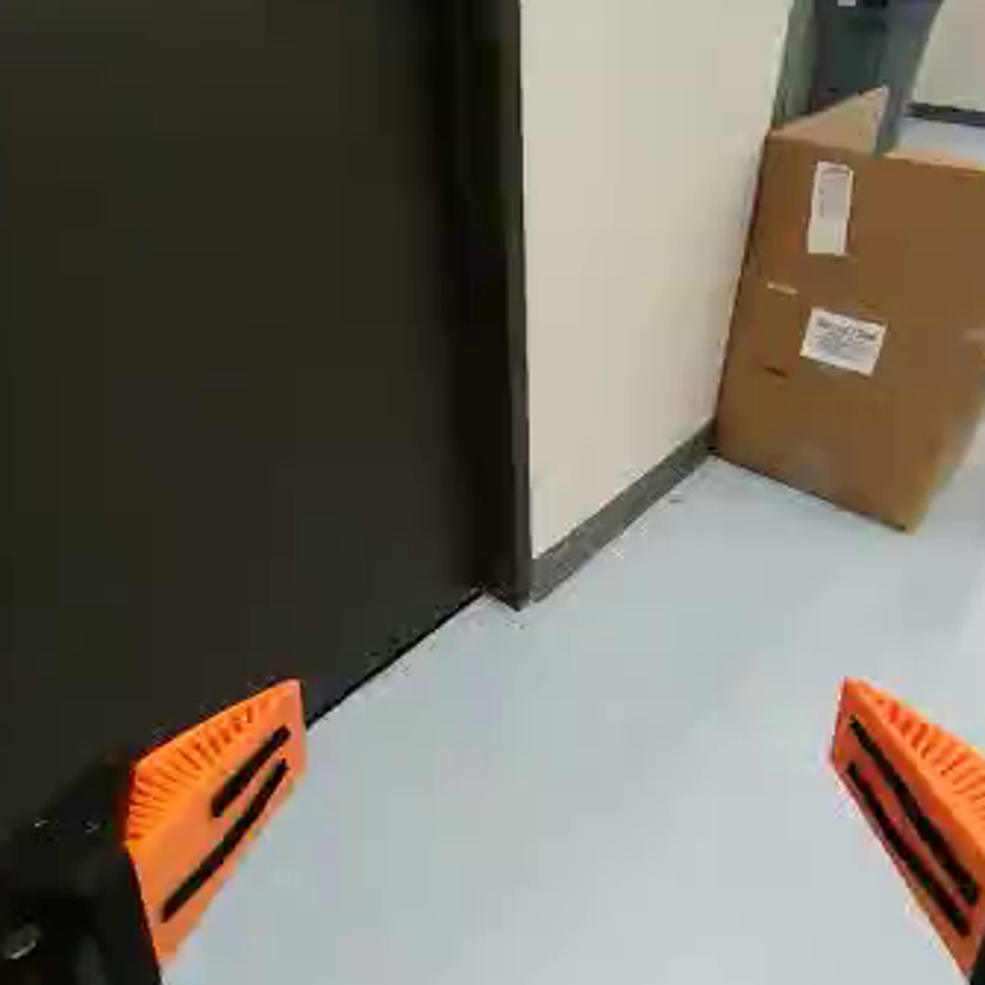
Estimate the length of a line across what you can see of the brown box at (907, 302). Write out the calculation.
Actual span ≈ 66.7 cm
Opposite edges: (831, 498), (962, 164)
Span in pixels = √((962 − 831)² + (498 − 164)²) = 359 px
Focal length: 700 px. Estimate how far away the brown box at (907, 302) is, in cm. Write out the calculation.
Distance = focal length × actual span / span in pixels = 700 × 66.7 / 359 = 130.1 cm
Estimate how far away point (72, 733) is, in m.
0.785
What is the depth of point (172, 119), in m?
0.618
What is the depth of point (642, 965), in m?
0.824
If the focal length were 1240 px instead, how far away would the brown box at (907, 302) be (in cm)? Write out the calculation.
Distance = focal length × actual span / span in pixels = 1240 × 66.7 / 359 = 230.4 cm
